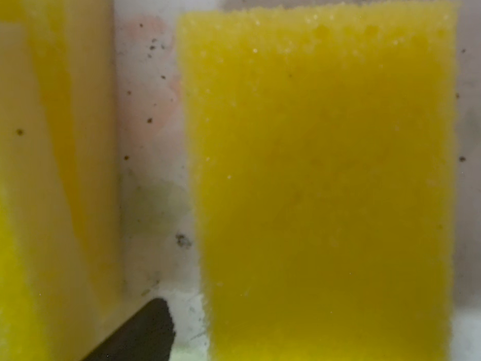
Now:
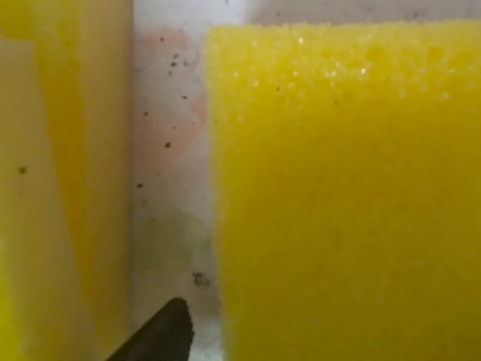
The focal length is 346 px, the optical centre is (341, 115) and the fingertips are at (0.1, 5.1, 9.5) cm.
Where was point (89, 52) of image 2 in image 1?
[73, 34]
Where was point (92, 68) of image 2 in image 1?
[77, 49]
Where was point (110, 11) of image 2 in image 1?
out of view
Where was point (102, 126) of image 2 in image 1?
[89, 101]
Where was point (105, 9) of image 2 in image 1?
out of view
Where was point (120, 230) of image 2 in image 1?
[109, 196]
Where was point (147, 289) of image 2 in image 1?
[137, 250]
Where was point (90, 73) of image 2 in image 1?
[75, 52]
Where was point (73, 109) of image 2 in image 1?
[62, 84]
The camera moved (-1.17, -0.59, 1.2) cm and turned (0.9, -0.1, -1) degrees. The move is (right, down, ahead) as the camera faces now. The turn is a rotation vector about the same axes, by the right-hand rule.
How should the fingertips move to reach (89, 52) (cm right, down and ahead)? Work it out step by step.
In image 1: (73, 34)
Lens distortion: small, but non-square pixels can throw off triangulation
Depth ≈ 8.0 cm
Right of the camera = (x − centre x) × depth / focal length = (89 − 341) × 8.0 / 346 = -5.8 cm
Down from the camera = (y − centre y) × depth / focal length = (52 − 115) × 8.0 / 346 = -1.5 cm
Offset = (right, down, depth) − fingertips = (-5.8, -1.5, 8.0) − (0.1, 5.1, 9.5) = (-5.9, -6.6, -1.5) cm
Would the fingertips close on that exact spot? no
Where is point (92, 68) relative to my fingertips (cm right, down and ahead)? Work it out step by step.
In image 1: (77, 49)
Lens distortion: small, but non-square pixels can throw off triangulation
Depth ≈ 8.2 cm
Right of the camera = (x − centre x) × depth / focal length = (92 − 341) × 8.2 / 346 = -5.9 cm
Down from the camera = (y − centre y) × depth / focal length = (68 − 115) × 8.2 / 346 = -1.1 cm
Offset = (right, down, depth) − fingertips = (-5.9, -1.1, 8.2) − (0.1, 5.1, 9.5) = (-6.0, -6.2, -1.3) cm
Would the fingertips close on that exact spot? no
